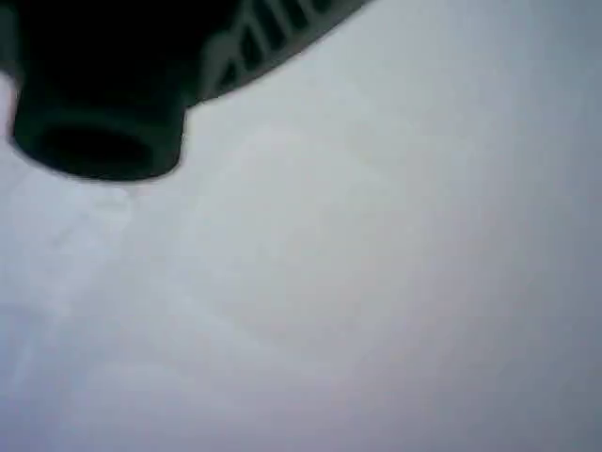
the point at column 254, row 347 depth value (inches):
10.2
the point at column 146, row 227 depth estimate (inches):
9.7
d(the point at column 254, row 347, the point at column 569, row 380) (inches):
8.2
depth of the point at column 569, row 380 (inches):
11.0
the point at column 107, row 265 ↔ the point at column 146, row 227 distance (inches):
1.2
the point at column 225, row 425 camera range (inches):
10.4
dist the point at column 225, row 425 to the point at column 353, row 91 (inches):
8.4
